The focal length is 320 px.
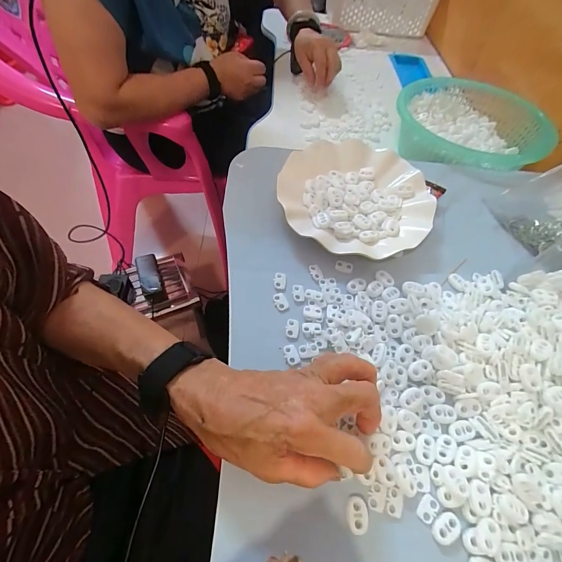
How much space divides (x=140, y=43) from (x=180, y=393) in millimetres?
764

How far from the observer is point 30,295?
10.23 inches

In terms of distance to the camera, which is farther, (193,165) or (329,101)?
(193,165)

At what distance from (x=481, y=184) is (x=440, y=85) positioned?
24.8cm

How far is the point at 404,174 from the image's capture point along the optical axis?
15.75 inches

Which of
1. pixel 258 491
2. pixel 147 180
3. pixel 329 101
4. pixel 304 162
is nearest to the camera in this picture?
pixel 258 491

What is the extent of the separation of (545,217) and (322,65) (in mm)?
500

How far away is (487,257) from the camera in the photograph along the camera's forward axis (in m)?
0.374

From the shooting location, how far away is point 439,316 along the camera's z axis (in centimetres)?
30.3

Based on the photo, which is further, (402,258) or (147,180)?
(147,180)

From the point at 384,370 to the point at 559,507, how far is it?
5.81 inches

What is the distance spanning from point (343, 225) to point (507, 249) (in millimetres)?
202

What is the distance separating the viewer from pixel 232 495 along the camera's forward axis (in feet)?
0.747

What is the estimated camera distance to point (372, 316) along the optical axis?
31.2 centimetres

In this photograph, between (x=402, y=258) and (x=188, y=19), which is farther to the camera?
(x=188, y=19)

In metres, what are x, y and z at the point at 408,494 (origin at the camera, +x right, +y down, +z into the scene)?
(0.093, 0.155, 0.234)

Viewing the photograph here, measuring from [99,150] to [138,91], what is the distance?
40.7 cm

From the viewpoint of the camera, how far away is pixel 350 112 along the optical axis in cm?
64.6

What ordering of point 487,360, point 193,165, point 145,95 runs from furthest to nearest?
point 193,165, point 145,95, point 487,360

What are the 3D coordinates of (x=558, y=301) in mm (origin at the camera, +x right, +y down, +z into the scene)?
(260, 19, 301)

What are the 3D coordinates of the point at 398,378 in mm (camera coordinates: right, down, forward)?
(103, 85, 281)

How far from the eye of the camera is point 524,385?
0.270 m

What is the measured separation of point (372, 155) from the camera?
423mm
